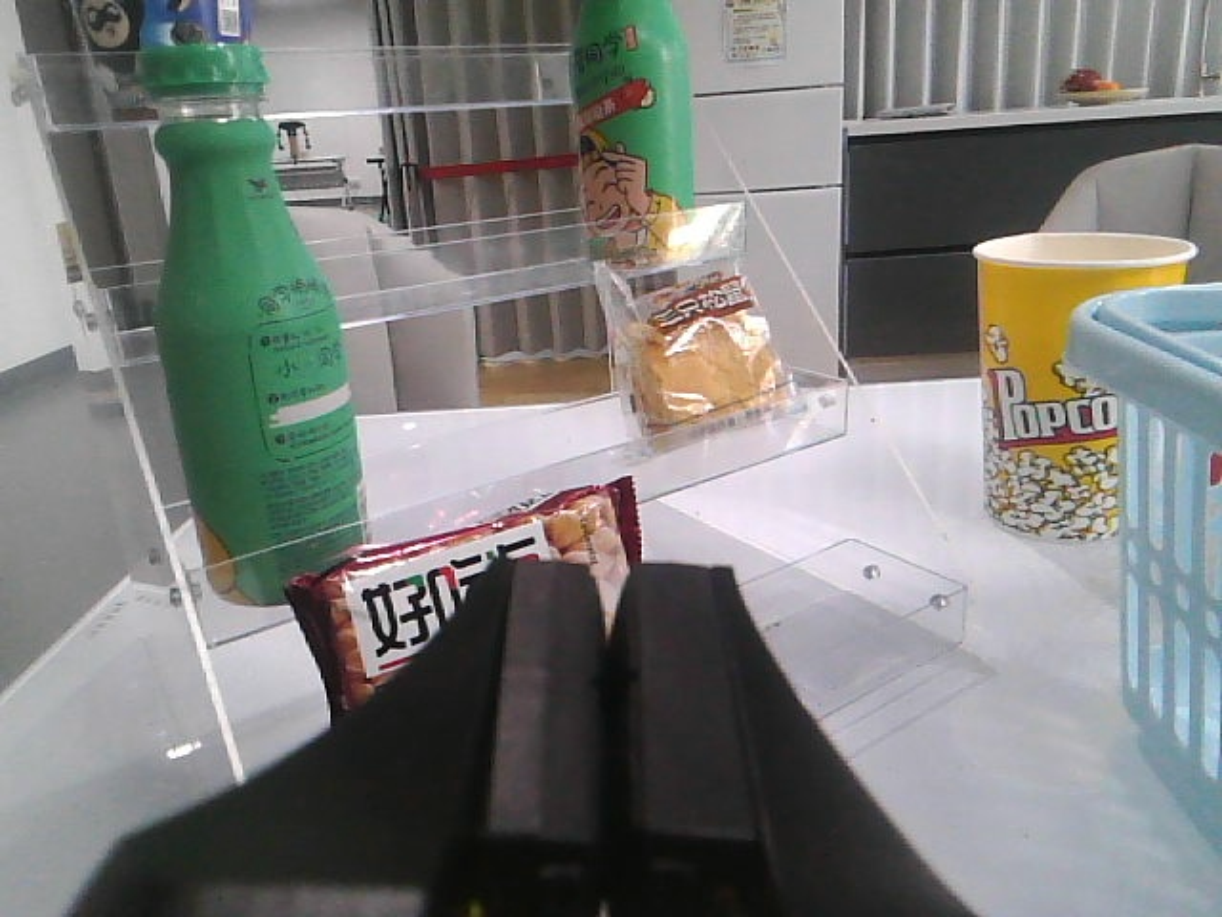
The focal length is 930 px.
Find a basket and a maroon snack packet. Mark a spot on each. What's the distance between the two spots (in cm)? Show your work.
Basket: pixel (1165, 556), depth ≈ 35.3 cm
Maroon snack packet: pixel (398, 600), depth ≈ 33.5 cm
Difference across the image ≈ 28.4 cm
Depth difference = 35.3 − 33.5 = 1.8 cm
Total distance = √(difference across the image² + depth difference²) = √(28.4² + 1.8²) = 28.5 cm
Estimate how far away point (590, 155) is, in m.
0.51
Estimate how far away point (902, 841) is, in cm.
7.3
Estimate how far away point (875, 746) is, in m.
0.42
